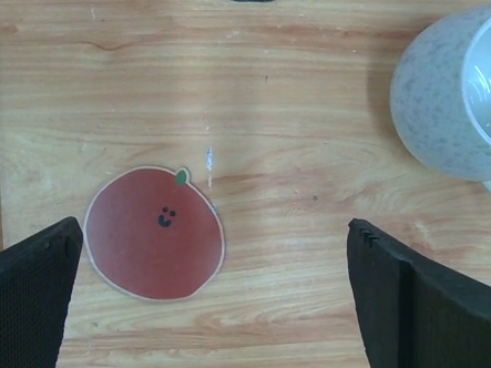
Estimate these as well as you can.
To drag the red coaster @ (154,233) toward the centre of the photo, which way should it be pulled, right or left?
right
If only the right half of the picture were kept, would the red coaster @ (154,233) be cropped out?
yes
